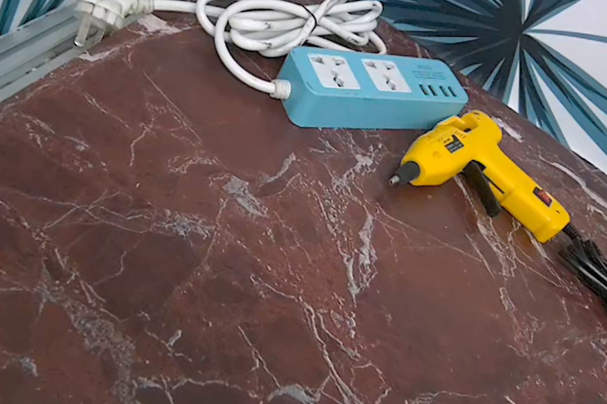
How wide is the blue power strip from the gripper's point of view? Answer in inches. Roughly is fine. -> approximately 2 in
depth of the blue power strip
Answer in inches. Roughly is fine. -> approximately 16 in
